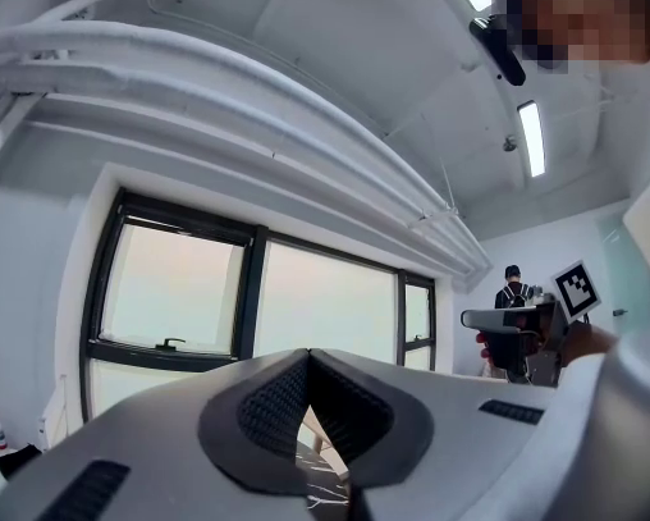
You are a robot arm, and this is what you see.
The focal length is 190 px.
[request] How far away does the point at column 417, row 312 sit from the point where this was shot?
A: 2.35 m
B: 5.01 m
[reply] A
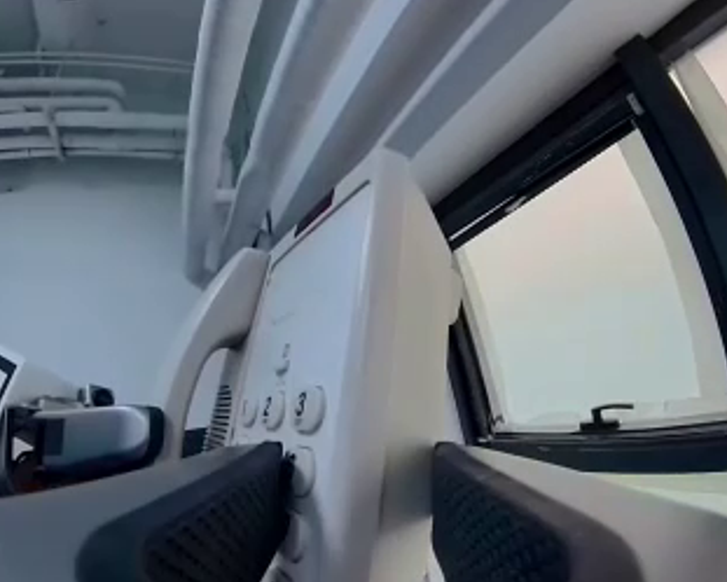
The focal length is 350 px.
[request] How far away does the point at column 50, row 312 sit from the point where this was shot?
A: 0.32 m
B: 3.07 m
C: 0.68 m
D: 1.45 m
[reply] D
